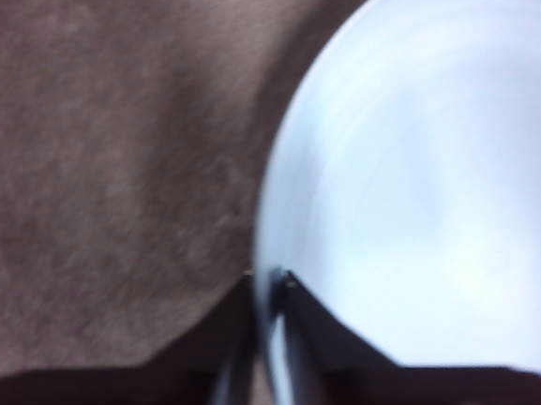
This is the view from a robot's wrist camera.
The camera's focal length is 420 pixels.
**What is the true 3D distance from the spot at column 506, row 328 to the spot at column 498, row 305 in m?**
0.010

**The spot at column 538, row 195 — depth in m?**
0.165

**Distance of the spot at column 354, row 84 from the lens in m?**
0.146

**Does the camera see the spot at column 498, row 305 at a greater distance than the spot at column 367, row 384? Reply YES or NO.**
YES

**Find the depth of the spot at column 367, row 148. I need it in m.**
0.151

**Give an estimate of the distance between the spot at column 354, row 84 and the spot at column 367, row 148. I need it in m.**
0.022

